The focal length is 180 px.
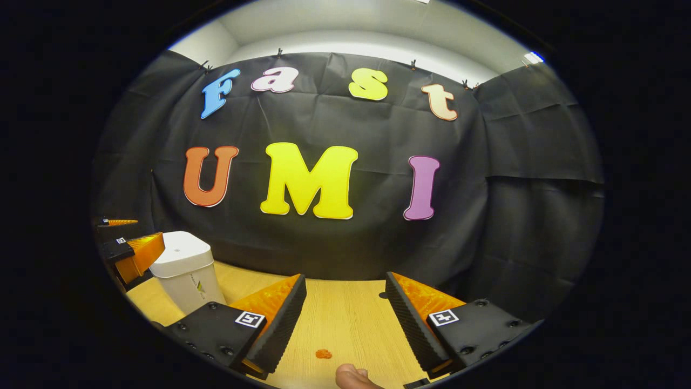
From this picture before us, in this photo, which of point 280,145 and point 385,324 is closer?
point 385,324

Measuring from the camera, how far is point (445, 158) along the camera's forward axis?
1.872 feet

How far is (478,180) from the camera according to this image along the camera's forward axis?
1.950 ft

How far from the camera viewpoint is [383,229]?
57.3cm

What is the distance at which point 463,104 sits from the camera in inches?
20.27

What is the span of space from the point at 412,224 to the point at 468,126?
0.54 m

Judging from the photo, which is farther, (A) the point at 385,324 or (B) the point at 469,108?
(B) the point at 469,108

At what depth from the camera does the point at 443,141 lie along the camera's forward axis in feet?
1.81

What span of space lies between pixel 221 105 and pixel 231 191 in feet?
1.35

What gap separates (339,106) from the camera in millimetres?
498

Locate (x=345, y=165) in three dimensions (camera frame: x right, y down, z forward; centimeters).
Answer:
(-0.2, -12.1, 53.3)

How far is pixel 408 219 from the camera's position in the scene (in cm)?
58.5

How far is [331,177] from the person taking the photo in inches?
21.08

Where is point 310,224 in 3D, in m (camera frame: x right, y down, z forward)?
(-0.118, 0.092, 0.546)

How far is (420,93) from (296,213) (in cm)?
68.7

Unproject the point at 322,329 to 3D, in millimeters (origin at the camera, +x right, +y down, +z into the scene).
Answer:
(-53, 325, 274)

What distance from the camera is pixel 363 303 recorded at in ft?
1.34

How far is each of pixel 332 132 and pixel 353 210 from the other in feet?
0.97

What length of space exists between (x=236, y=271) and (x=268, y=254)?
19.1 centimetres

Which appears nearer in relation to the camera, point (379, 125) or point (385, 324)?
point (385, 324)

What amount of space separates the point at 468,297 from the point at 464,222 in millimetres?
499
